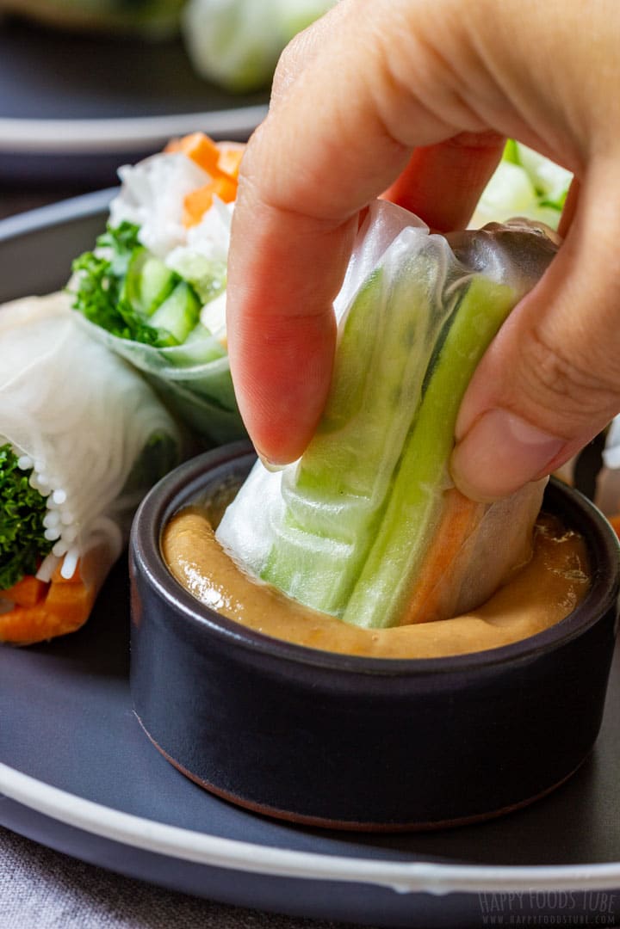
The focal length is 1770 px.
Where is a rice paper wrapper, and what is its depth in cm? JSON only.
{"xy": [399, 436], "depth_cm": 27.6}
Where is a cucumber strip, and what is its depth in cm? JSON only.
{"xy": [358, 425], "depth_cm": 27.8}
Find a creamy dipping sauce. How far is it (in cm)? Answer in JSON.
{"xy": [418, 640], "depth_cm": 26.6}
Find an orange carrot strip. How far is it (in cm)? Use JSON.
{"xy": [441, 556], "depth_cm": 27.9}
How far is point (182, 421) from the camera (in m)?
0.38
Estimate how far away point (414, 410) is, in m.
0.28
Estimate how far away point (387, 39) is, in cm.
23.2
